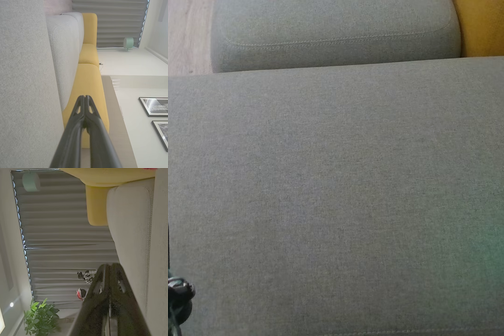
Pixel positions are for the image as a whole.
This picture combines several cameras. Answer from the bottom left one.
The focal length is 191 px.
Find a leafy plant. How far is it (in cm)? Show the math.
Pixel: (41, 320)
Edges: (27, 334), (54, 306)
Apparent size = sqrt((54 - 27)^2 + (334 - 306)^2) = 39 px
Physical size: about 69.9 cm
Distance from the camera = focal length * physical size / apparent size = 191 * 69.9 / 39 = 342.3 cm
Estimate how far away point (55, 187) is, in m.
3.64
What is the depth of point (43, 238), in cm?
396.2
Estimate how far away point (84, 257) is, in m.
4.12
